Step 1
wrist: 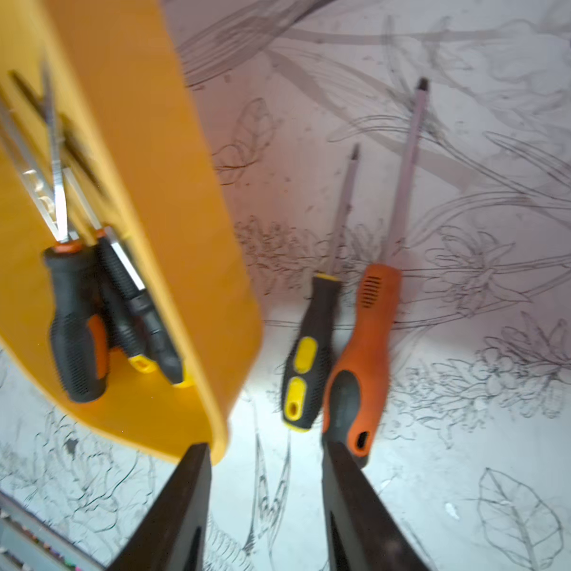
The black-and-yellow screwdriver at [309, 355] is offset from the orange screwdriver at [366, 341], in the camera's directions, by 28 mm left, 9 mm down and 11 mm forward.
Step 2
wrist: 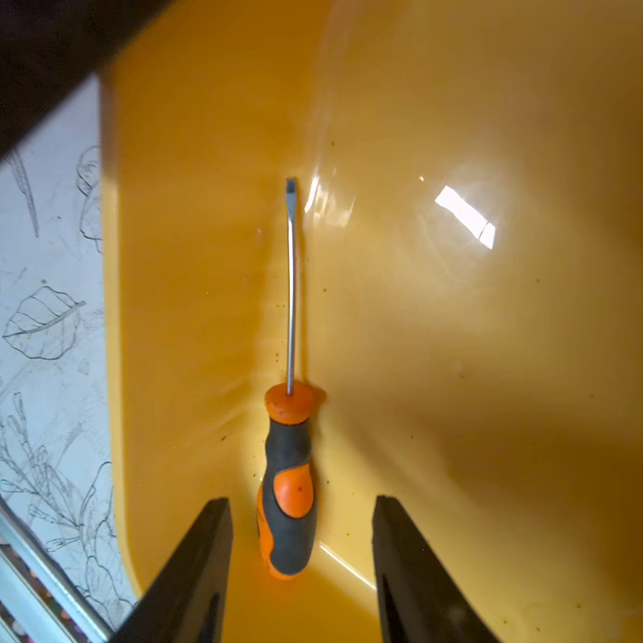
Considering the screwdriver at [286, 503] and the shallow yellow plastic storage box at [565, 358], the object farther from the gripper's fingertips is the shallow yellow plastic storage box.
